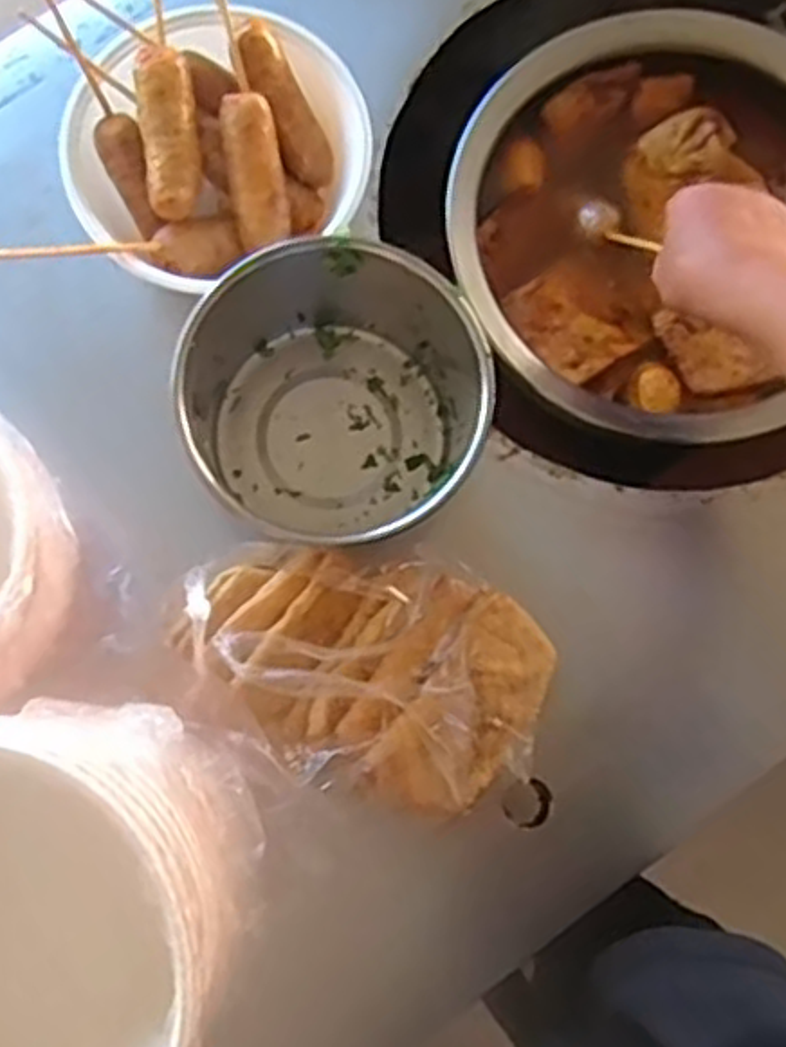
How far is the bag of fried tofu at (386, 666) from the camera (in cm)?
53.2
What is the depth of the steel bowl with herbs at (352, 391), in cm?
56.6
